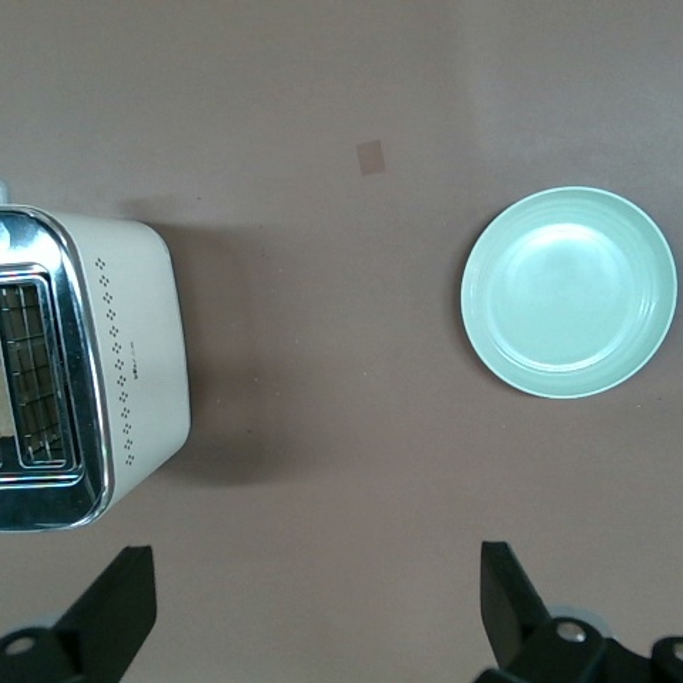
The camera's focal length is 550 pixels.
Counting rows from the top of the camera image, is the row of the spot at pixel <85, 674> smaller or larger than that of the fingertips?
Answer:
larger
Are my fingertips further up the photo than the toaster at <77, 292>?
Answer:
no
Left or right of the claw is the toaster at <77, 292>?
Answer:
left
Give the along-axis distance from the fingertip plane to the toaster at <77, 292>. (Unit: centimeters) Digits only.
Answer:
23.5
